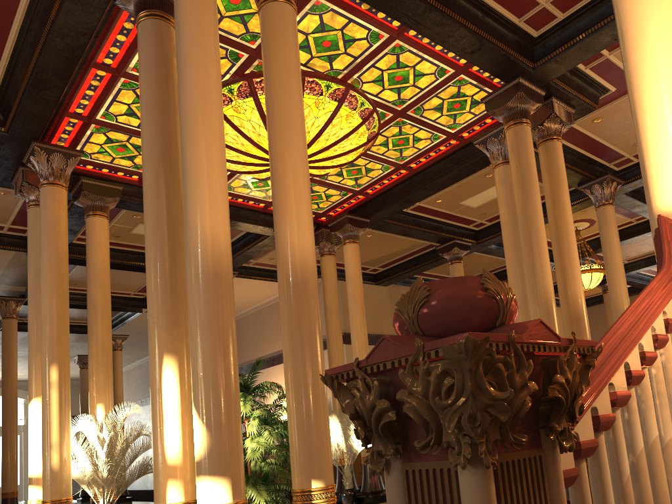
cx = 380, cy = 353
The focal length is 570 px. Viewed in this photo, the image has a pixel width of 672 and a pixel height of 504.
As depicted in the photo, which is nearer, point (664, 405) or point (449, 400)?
point (449, 400)

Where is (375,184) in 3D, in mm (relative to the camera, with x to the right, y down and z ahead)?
(-148, -3301, 11105)

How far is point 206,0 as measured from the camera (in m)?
4.69

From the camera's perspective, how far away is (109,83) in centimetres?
738

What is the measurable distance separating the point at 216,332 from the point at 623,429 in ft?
10.3

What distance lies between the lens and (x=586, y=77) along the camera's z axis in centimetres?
841

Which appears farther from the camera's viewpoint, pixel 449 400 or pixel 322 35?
pixel 322 35

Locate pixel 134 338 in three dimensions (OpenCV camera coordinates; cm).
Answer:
(-1003, -63, 2323)

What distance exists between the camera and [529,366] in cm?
114

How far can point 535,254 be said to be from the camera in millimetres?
7648

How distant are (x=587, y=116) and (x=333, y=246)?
18.5 ft

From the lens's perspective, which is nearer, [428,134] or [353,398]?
[353,398]

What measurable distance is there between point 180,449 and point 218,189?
2.14 meters

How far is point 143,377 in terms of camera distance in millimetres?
27955

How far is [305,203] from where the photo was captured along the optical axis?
5031mm

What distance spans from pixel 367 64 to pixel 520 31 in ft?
6.55

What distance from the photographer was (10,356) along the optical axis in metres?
14.7

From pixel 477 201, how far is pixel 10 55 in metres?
8.83

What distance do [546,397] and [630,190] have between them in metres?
12.5

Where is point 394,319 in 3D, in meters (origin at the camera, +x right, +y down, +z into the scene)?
(0.03, -0.08, 1.34)

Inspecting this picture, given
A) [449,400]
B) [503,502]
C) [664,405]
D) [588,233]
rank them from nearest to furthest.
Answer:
[449,400]
[503,502]
[664,405]
[588,233]

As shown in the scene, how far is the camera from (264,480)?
534cm

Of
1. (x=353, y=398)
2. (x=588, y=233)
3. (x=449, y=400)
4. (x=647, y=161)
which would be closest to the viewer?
(x=449, y=400)
